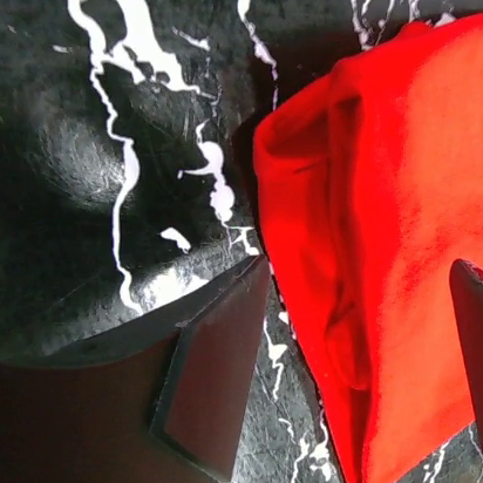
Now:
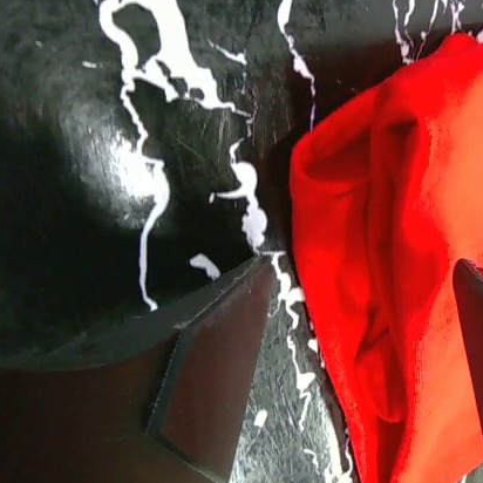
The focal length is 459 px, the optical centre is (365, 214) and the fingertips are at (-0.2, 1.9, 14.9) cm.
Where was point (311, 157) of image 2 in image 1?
[273, 137]
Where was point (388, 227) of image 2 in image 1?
[347, 202]
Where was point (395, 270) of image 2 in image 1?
[355, 243]
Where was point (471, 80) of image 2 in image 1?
[422, 65]
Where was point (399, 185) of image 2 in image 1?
[357, 164]
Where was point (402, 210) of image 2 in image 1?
[358, 184]
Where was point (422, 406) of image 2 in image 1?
[386, 372]
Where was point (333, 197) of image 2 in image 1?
[293, 172]
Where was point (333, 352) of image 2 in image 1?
[303, 324]
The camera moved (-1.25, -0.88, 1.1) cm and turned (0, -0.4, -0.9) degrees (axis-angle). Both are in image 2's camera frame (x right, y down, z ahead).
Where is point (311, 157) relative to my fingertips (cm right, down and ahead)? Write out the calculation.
Same point in image 1: (273, 137)
Lens distortion: small
Corrected for the turn = (273, 137) rotated by (0, 0.4, 0.9) degrees = (278, 136)
Shift in x = 278 - 311 = -33 px
Pixels from centre = 278 - 365 = -87 px
Depth = (focal length * move right - pixels from centre * move ahead) / shift = (459 * (-1.25) - (-87) * 1.1) / (-33) = (-573.75 - (-95.7)) / (-33) = -478.05 / (-33) = 14.5 cm
Right of the camera = (x - centre x) * depth / focal length = (311 - 365) * 14.5 / 459 = -1.7 cm
Down from the camera = (y - centre y) * depth / focal length = (157 - 214) * 14.5 / 459 = -1.8 cm
Offset = (right, down, depth) - fingertips = (-1.7, -1.8, 14.5) - (-0.2, 1.9, 14.9) = (-1.5, -3.7, -0.4) cm
Is that point where the fingertips would close? no
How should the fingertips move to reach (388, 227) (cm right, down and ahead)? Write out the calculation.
Same point in image 1: (347, 202)
Lens distortion: small
Corrected for the turn = (347, 202) rotated by (0, 0.4, 0.9) degrees = (350, 202)
Shift in x = 350 - 388 = -38 px
Pixels from centre = 350 - 365 = -15 px
Depth = (focal length * move right - pixels from centre * move ahead) / shift = (459 * (-1.25) - (-15) * 1.1) / (-38) = (-573.75 - (-16.5)) / (-38) = -557.25 / (-38) = 14.7 cm
Right of the camera = (x - centre x) * depth / focal length = (388 - 365) * 14.7 / 459 = 0.7 cm
Down from the camera = (y - centre y) * depth / focal length = (227 - 214) * 14.7 / 459 = 0.4 cm
Offset = (right, down, depth) - fingertips = (0.7, 0.4, 14.7) - (-0.2, 1.9, 14.9) = (0.9, -1.5, -0.2) cm
Is that point where the fingertips would close? maybe
